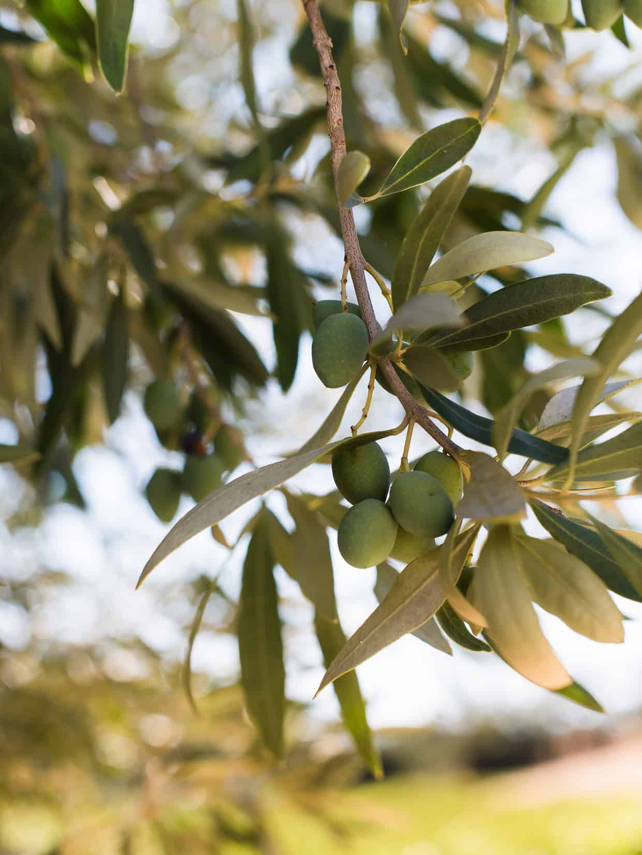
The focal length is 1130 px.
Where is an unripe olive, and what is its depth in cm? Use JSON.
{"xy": [339, 349], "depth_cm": 29.0}
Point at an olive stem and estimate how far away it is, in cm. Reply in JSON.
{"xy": [367, 399], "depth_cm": 30.7}
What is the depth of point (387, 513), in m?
0.294
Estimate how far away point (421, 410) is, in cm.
28.7
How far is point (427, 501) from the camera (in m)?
0.282
